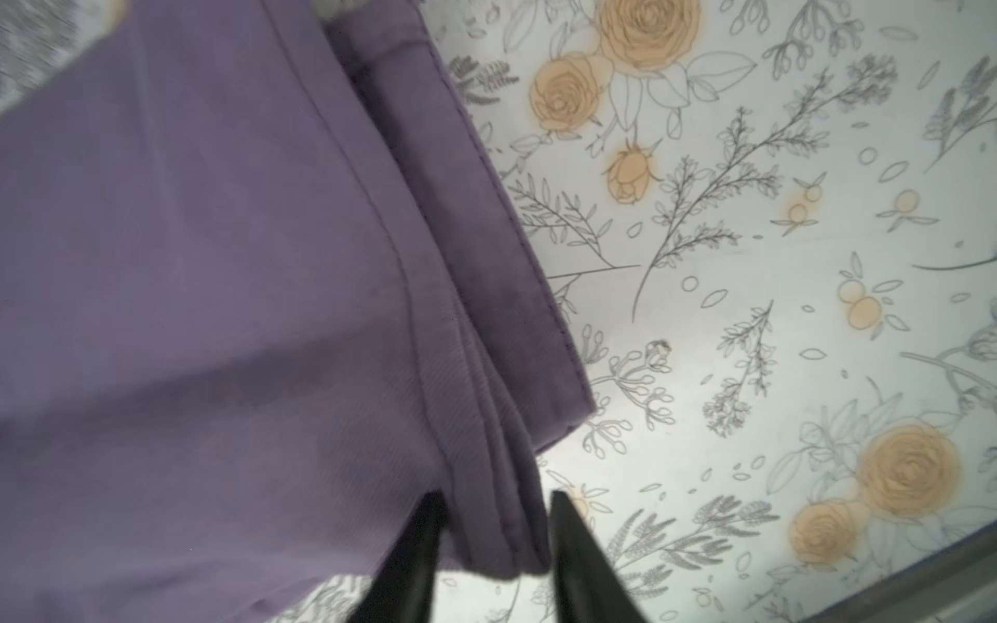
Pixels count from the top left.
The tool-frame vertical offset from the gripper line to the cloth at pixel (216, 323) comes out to 3 cm up.
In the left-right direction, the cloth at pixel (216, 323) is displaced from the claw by 9 cm left.
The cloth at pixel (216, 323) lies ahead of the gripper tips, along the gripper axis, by 4 cm.
